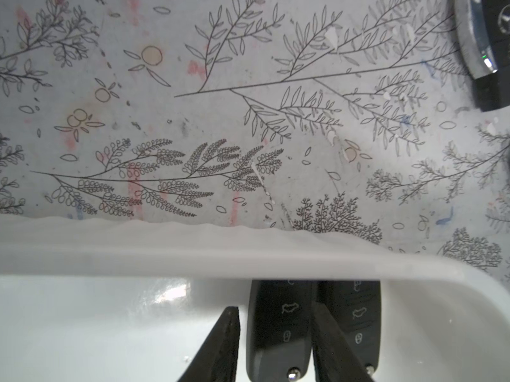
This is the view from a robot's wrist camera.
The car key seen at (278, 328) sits 0.4 in from the gripper's fingertips.
